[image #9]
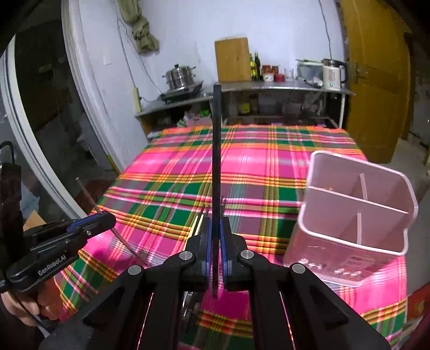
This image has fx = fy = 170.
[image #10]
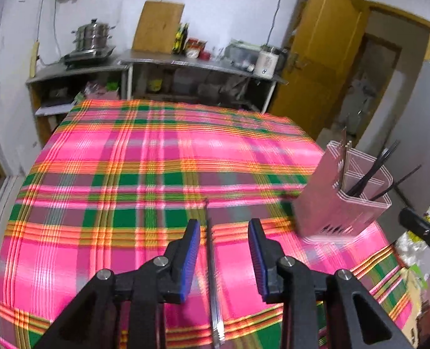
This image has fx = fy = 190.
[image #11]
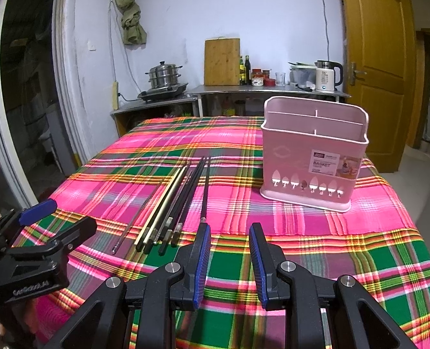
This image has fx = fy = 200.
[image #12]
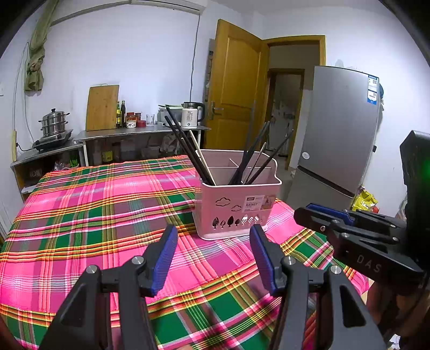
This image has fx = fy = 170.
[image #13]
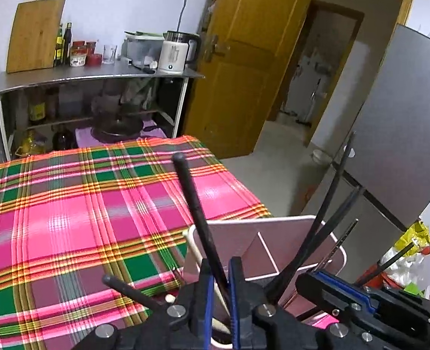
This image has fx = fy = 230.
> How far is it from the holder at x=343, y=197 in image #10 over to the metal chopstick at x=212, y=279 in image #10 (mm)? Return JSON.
{"value_mm": 203}
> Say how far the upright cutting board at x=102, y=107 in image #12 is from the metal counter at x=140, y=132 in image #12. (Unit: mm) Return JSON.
{"value_mm": 544}
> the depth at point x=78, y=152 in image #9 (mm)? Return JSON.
{"value_mm": 2385}
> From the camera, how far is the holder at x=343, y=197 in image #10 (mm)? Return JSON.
{"value_mm": 219}
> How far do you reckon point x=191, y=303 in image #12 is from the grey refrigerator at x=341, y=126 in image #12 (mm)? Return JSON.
{"value_mm": 1125}
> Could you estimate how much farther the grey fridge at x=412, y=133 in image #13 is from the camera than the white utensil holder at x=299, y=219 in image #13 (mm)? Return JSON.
{"value_mm": 452}
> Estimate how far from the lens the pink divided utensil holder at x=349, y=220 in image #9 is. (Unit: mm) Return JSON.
{"value_mm": 138}
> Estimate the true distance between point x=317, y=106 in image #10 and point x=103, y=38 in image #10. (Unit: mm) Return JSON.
{"value_mm": 1936}
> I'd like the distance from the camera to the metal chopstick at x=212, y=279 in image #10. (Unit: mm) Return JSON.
{"value_mm": 215}
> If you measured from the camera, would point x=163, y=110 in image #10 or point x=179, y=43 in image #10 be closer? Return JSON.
{"value": "point x=163, y=110 in image #10"}
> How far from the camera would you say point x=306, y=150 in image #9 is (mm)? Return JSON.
{"value_mm": 398}
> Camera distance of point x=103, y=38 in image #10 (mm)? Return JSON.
{"value_mm": 854}
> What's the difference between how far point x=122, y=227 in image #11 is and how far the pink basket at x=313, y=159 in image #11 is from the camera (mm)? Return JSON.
{"value_mm": 36}
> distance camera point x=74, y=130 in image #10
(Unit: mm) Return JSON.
{"value_mm": 364}
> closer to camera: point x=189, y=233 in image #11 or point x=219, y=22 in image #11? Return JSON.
{"value": "point x=189, y=233 in image #11"}
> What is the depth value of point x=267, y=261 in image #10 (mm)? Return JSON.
{"value_mm": 80}
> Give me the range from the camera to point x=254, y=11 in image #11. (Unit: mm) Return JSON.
{"value_mm": 1258}
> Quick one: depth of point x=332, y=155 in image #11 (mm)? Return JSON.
{"value_mm": 217}
